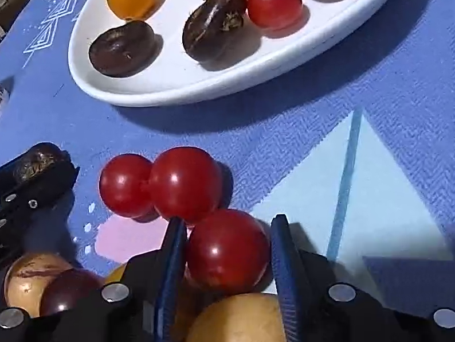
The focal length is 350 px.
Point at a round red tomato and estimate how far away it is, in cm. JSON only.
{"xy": [227, 252], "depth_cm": 11.0}
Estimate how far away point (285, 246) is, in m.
0.098
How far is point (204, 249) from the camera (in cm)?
11.2
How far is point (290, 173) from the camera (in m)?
0.144
